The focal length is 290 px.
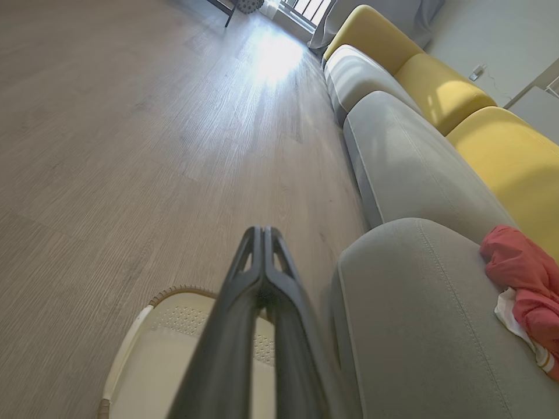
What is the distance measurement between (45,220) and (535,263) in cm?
90.8

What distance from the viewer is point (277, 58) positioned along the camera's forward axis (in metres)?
2.17

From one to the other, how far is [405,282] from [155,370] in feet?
1.48

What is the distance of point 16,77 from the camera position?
2.246 ft

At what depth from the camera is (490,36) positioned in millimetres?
2244

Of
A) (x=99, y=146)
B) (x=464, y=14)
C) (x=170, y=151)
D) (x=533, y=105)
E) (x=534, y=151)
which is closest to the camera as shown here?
(x=99, y=146)

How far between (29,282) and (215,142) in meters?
0.68

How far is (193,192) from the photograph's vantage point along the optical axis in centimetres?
77.7

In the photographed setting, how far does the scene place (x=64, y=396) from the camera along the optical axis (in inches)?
15.06

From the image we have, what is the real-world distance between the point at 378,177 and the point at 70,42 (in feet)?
3.99

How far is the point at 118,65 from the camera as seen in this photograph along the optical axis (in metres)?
0.97

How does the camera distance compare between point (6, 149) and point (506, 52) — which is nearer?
point (6, 149)

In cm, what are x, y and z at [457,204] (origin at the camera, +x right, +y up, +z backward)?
(54.1, 1.5, -87.7)

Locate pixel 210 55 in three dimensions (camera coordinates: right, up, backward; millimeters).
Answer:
(-372, 829, -1490)

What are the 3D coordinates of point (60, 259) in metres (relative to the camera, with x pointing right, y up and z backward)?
(-0.389, -0.090, -0.488)

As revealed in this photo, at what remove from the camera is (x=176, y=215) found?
0.69 metres

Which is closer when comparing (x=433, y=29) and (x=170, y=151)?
(x=170, y=151)

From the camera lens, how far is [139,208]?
650 millimetres

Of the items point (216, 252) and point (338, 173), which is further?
point (338, 173)

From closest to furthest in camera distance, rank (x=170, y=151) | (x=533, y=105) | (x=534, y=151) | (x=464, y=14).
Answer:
(x=170, y=151) < (x=534, y=151) < (x=533, y=105) < (x=464, y=14)

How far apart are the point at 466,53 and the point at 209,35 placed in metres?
2.17

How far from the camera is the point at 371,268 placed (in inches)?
24.71

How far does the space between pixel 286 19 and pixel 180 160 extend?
3089 millimetres
